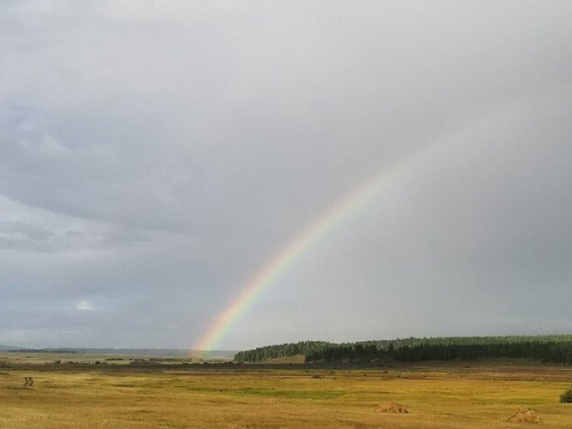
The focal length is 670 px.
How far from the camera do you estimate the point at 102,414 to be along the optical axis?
44.7 meters

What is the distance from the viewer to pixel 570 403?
237 feet

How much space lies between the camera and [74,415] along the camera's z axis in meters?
42.9

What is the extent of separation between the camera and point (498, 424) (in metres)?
43.2

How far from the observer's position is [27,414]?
41.7 meters

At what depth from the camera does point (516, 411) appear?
54603mm

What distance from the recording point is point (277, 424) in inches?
1504

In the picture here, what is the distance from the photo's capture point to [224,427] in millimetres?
35996

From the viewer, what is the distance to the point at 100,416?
41.7m
